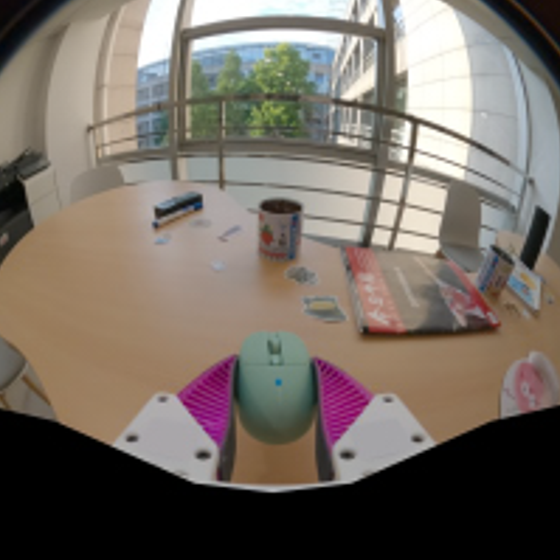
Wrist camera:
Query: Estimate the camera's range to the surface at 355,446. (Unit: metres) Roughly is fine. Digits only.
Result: 0.07
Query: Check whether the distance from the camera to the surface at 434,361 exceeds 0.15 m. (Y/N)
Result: Y
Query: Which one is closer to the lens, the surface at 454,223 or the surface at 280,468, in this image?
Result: surface at 280,468
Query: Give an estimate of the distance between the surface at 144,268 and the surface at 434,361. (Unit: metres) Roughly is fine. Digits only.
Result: 0.45
